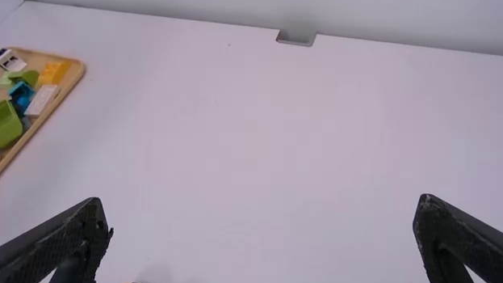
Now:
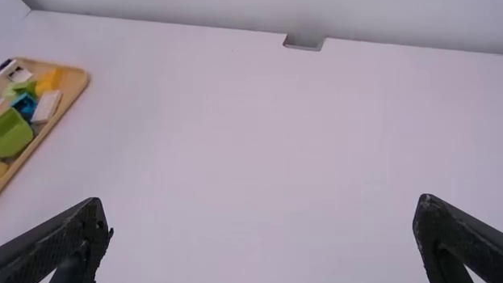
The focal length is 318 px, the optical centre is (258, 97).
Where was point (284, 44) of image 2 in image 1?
[277, 40]
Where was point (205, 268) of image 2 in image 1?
[199, 252]
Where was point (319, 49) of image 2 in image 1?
[310, 45]
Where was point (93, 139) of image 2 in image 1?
[88, 129]
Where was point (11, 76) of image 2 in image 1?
[6, 65]
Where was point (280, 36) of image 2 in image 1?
[273, 32]
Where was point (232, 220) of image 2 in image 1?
[226, 206]
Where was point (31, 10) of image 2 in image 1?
[24, 0]
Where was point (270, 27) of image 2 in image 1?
[264, 23]
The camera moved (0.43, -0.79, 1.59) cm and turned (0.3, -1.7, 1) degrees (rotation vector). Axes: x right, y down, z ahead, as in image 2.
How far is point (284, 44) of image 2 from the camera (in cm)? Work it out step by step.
Same point in image 1: (277, 40)
Lens distortion: small
Without the rotation = (277, 40) rotated by (-0.3, 1.7, -1) degrees = (285, 41)
Disparity in y = 41 − 44 = -3 px, too small to triangulate
Depth by eye ≈ 52.7 cm
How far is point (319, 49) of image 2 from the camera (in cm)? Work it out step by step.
Same point in image 1: (310, 45)
Lens distortion: small
Without the rotation = (310, 45) rotated by (-0.3, 1.7, -1) degrees = (319, 45)
Disparity in y = 45 − 49 = -4 px, too small to triangulate
Depth by eye ≈ 50.1 cm
